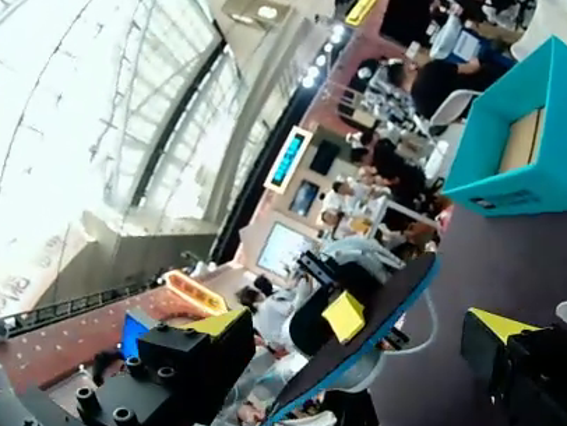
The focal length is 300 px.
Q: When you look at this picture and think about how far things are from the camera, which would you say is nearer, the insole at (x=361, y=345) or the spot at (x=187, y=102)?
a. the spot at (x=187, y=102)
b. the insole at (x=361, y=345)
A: b.
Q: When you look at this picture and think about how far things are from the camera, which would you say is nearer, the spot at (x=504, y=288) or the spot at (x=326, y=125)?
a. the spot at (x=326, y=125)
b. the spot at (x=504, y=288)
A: b.
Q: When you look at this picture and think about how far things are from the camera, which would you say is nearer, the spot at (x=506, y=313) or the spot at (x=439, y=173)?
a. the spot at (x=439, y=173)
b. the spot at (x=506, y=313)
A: b.
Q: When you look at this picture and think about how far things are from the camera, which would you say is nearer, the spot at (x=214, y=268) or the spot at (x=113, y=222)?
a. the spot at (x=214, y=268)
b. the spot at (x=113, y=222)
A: b.
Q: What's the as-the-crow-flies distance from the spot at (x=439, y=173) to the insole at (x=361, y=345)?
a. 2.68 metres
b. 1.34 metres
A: a.
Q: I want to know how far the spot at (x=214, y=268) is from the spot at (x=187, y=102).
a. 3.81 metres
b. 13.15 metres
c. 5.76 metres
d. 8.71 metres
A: a.
